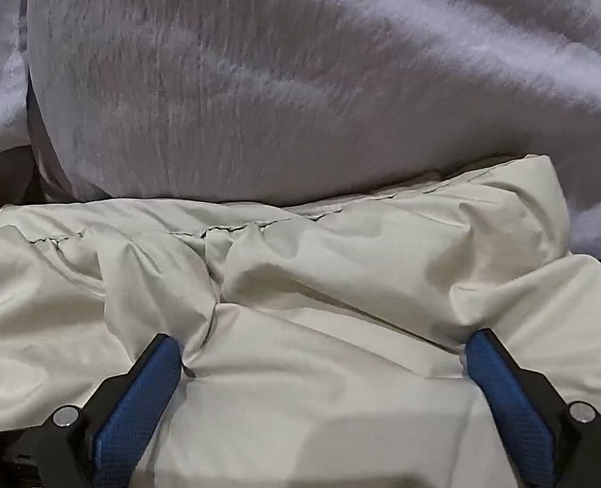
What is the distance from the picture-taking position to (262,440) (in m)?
0.092

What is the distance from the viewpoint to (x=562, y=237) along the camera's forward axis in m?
0.112

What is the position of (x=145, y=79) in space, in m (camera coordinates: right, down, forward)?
(-0.059, -0.060, 0.121)

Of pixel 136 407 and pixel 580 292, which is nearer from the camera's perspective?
pixel 136 407

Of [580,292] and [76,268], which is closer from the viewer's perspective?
[580,292]

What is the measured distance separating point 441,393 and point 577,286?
6.4cm

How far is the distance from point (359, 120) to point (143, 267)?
89 mm

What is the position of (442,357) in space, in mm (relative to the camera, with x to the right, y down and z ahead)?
(44, 36, 109)

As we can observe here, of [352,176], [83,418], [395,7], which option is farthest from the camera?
[352,176]

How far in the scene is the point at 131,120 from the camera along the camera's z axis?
0.444ft

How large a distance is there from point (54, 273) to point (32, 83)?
9.5cm

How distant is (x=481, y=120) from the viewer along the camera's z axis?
12.3 centimetres

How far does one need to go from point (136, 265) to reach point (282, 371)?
5.8 cm

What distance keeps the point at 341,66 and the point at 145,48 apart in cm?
7.1

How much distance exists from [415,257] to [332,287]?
0.026 metres

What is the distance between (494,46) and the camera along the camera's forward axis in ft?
0.332

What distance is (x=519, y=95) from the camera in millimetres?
114

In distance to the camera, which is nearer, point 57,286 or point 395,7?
point 395,7

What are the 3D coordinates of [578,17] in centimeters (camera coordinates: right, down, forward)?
(10.9, -9.1, 9.7)

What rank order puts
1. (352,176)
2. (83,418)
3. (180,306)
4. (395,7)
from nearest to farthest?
(83,418)
(395,7)
(180,306)
(352,176)

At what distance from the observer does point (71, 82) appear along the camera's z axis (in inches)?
5.21

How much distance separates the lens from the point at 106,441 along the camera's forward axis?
0.218ft

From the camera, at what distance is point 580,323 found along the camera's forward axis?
3.86 inches
